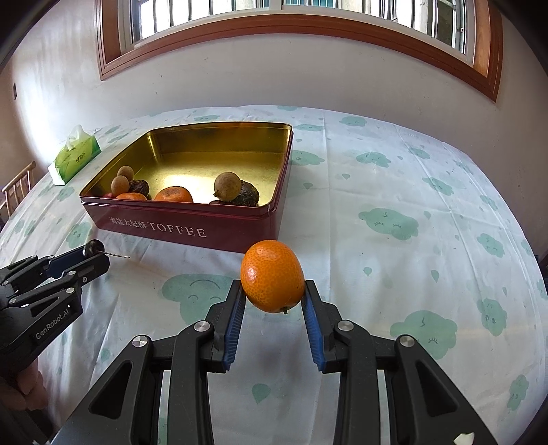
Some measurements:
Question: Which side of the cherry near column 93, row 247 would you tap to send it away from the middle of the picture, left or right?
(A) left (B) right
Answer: B

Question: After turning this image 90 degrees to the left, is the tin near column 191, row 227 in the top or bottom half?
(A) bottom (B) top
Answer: A

